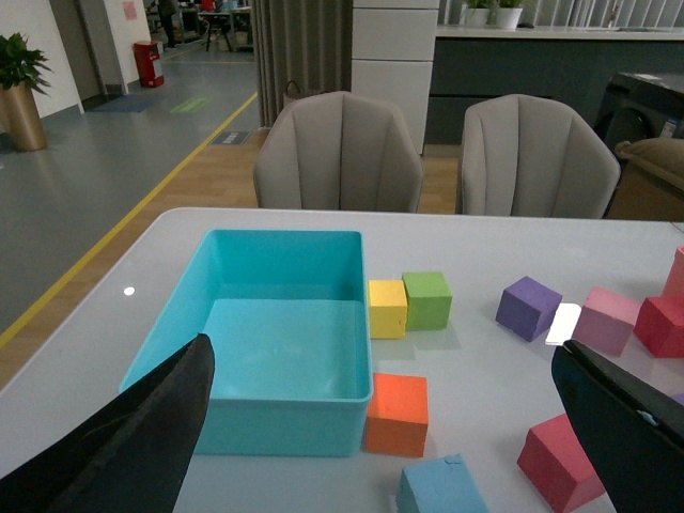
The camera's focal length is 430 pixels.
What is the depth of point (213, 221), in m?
0.920
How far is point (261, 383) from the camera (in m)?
0.534
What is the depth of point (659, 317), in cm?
57.2
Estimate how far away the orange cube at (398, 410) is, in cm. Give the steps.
Real size ≈ 8.2 cm
Edge pixels: (394, 454), (402, 375)
Size in pixels = √((402 − 394)² + (454 − 375)²) = 79 px
Distance = focal length × real size / size in pixels = 430 × 8.2 / 79 = 44.6 cm
